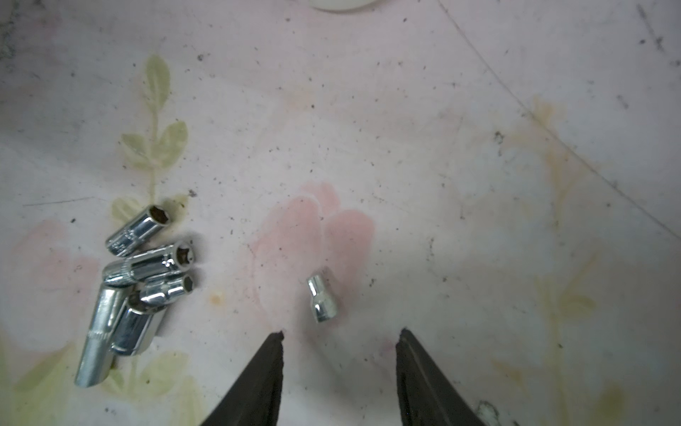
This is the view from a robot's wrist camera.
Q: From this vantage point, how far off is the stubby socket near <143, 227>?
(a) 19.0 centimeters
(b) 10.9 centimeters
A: b
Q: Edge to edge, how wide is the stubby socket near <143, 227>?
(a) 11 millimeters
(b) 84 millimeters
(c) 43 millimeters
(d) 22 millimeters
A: a
